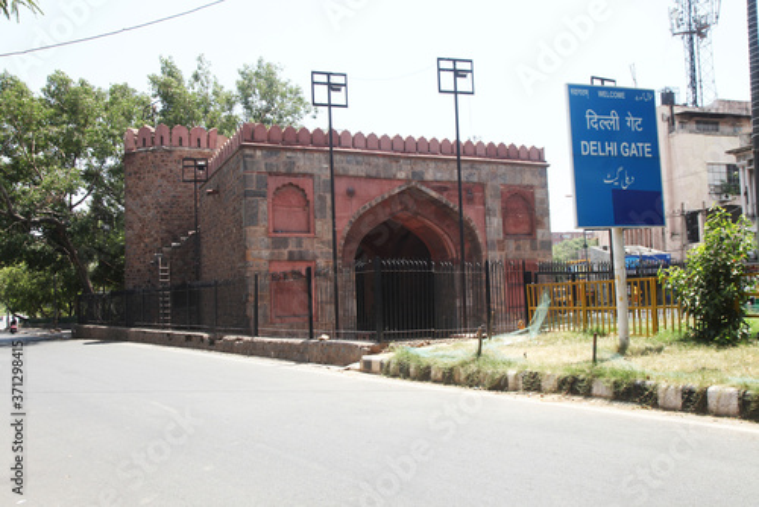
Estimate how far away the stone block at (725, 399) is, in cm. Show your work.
Opposite edges: (707, 401), (739, 401)
Real size ≈ 27.7 cm
Apparent size = 739 − 707 = 32 px
Focal length ≈ 620 px
Distance = focal length × real size ÷ apparent size = 620 × 27.7 ÷ 32 = 536.7 cm
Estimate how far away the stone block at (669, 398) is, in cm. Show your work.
Opposite edges: (669, 385), (669, 410)
Real size ≈ 23.0 cm
Apparent size = 410 − 385 = 25 px
Distance = focal length × real size ÷ apparent size = 620 × 23.0 ÷ 25 = 570.4 cm
